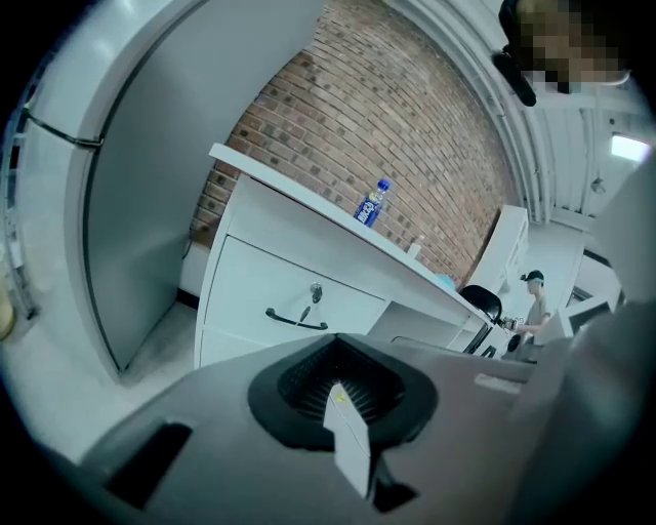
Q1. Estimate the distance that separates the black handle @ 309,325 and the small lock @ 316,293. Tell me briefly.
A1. Measured in 3D, the distance from the black handle @ 309,325 to the small lock @ 316,293 is 6.8 centimeters.

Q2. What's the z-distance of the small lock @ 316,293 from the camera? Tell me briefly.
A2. Relative to the camera, the small lock @ 316,293 sits at a depth of 22.9 centimeters.

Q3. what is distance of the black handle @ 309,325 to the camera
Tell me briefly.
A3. The z-distance from the camera to the black handle @ 309,325 is 25.3 centimeters.

